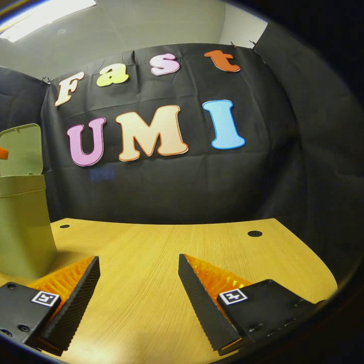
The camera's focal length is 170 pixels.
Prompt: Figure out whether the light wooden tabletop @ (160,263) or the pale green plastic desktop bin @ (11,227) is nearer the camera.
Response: pale green plastic desktop bin

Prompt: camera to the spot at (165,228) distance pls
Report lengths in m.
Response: 0.662

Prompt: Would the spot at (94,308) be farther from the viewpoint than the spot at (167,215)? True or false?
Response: False.

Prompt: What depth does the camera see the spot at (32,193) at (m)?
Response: 0.259

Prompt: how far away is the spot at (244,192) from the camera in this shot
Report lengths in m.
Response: 0.780

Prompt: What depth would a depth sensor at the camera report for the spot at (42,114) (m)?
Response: 0.878

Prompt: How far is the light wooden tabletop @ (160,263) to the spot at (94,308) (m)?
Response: 0.220

